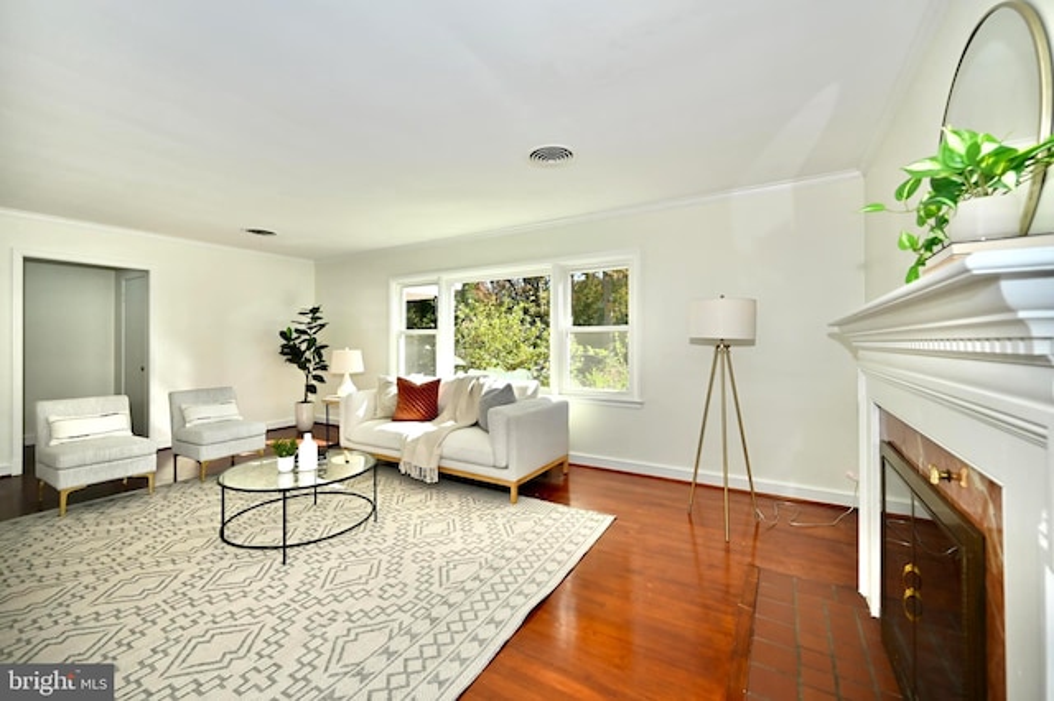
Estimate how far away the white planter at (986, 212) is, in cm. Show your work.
Opposite edges: (949, 223), (1023, 212)
True size ≈ 15.4 cm
Apparent size = √((1023 - 949)² + (223 - 212)²) = 75 px
Focal length ≈ 430 px
Depth = focal length · true size / apparent size = 430 · 15.4 / 75 = 88.3 cm
